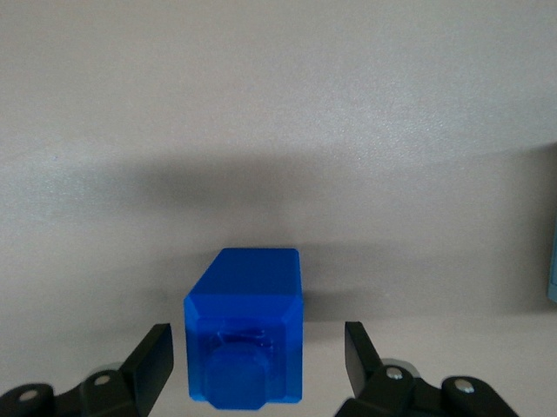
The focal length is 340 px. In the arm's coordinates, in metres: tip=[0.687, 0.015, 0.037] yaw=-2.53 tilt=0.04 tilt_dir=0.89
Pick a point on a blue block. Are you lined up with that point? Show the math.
Blue block: pixel (244, 306)
Spot straight below the gripper: (261, 323)
Offset right in the image: about -0.003 m
Offset up in the image: about 0.020 m
Image right, in the arm's axes = (cos(yaw), sin(yaw)) = (cos(-2.53), sin(-2.53)) = (-0.819, -0.574)
Image up, in the arm's axes = (-sin(yaw), cos(yaw)) = (0.574, -0.819)
Move = offset right * image right + offset up * image up = -0.003 * (-0.819, -0.574) + 0.020 * (0.574, -0.819) = (0.014, -0.015) m
Goal = tip + move = (0.687, 0.015) + (0.014, -0.015) = (0.701, 0.000) m
Length of the move = sqrt(0.014^2 + (-0.015)^2) = 0.021 m
Lined up (within 0.02 m)? 0.021 >= 0.02, so no
